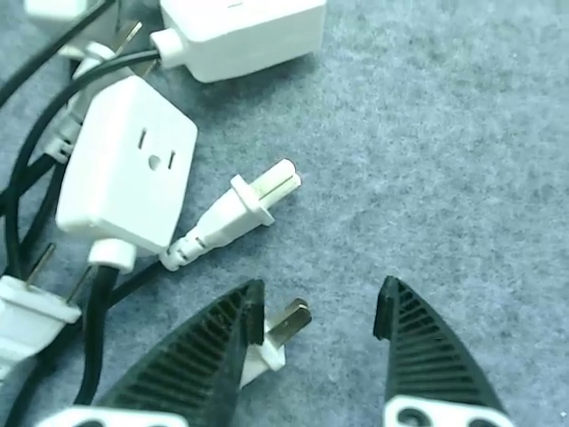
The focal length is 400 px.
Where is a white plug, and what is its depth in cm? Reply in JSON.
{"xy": [125, 180], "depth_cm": 10.9}
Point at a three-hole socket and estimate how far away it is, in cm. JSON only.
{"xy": [155, 160], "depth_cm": 12.0}
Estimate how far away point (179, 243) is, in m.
0.128
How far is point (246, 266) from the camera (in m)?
0.140
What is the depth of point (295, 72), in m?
0.150
